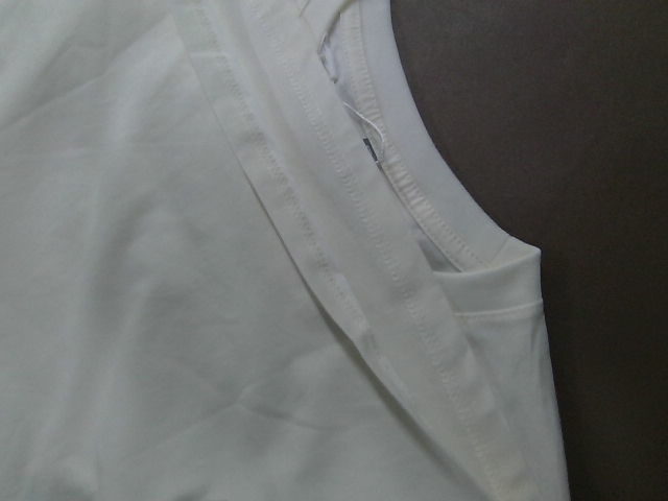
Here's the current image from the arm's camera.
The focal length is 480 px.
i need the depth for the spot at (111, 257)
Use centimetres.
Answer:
28.3 centimetres
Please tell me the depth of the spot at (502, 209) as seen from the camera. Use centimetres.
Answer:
23.1 centimetres
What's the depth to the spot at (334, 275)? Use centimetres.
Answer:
24.7 centimetres
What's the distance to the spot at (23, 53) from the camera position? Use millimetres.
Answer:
313 millimetres
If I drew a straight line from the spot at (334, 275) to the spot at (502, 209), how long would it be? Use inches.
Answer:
3.5 inches
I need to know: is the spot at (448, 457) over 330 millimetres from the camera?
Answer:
no
